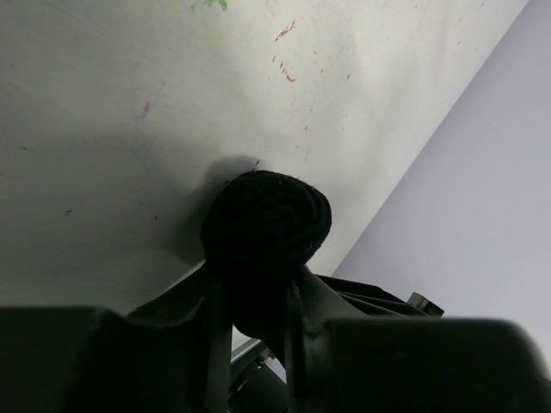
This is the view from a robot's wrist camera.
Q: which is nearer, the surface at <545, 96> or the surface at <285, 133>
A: The surface at <285, 133>
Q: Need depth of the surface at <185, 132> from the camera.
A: About 3.7 inches
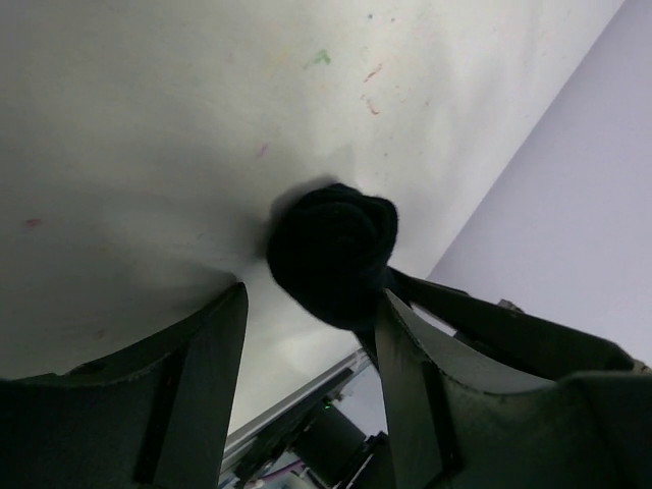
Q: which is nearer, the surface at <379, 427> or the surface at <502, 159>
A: The surface at <502, 159>
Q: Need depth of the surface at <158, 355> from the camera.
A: About 3.3 inches
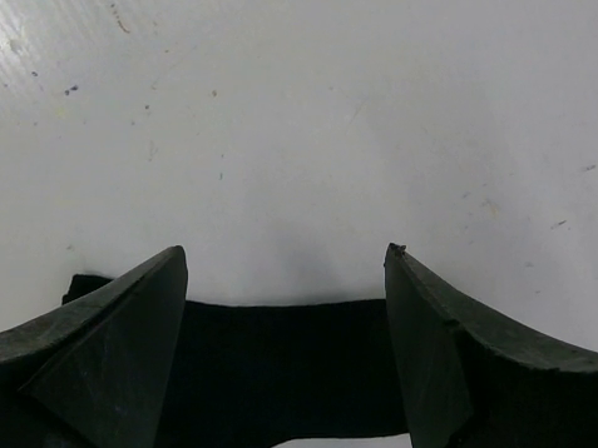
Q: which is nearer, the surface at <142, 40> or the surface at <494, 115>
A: The surface at <142, 40>
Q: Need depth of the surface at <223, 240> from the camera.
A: About 9.9 inches
